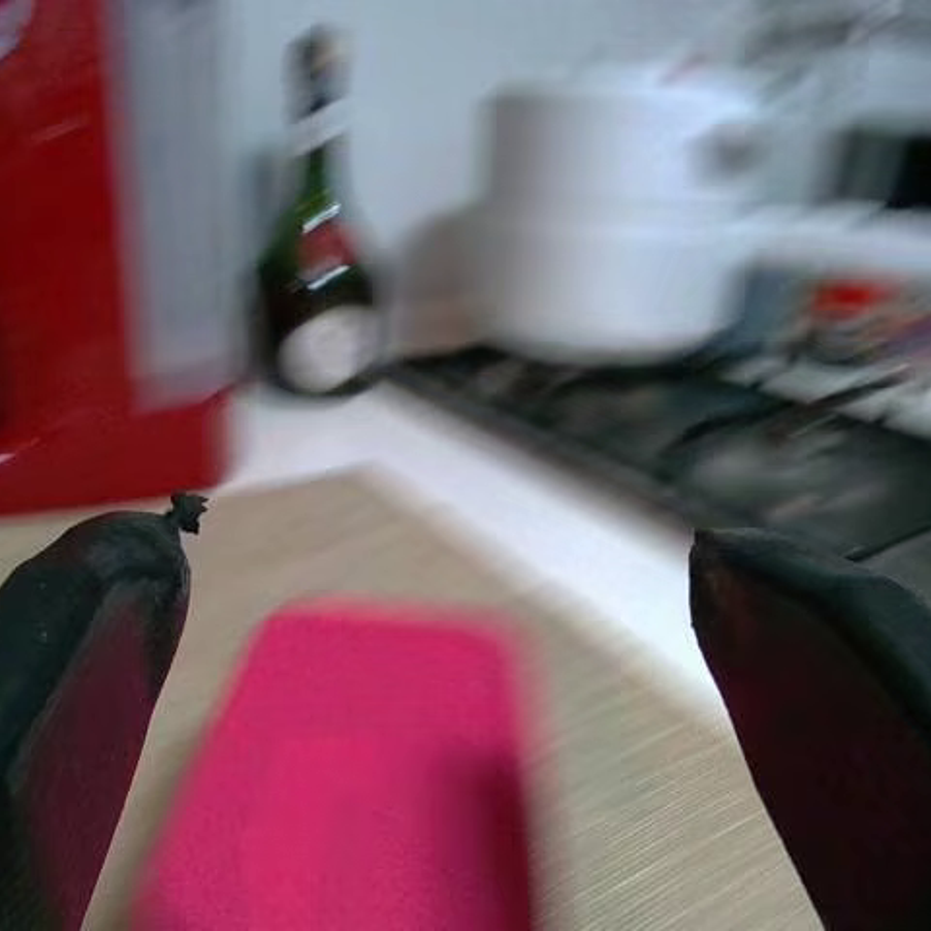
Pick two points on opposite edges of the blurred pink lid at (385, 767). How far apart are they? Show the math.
Actual span ≈ 6.2 cm
Edge pixels: (191, 767), (524, 767)
Span in pixels = 524 − 191 = 333 px
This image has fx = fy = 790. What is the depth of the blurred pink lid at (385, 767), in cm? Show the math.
Depth = focal length × actual span / span in pixels = 790 × 6.2 / 333 = 14.7 cm
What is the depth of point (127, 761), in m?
0.080
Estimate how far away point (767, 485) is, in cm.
41.7
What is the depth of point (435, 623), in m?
0.188
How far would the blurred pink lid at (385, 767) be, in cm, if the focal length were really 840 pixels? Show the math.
Depth = focal length × actual span / span in pixels = 840 × 6.2 / 333 = 15.6 cm
